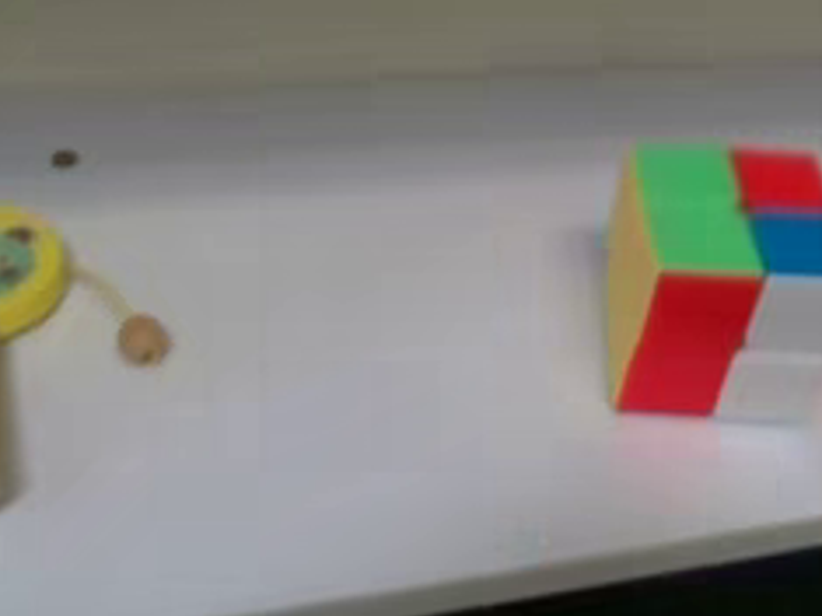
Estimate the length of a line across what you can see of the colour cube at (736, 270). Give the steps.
Real size ~ 6.8 cm
Edges: (727, 418), (744, 149)
Size in pixels = sqrt((744 - 727)**2 + (418 - 149)**2) = 270 px
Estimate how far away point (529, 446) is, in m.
0.281
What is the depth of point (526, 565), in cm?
25.5
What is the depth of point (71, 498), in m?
0.255
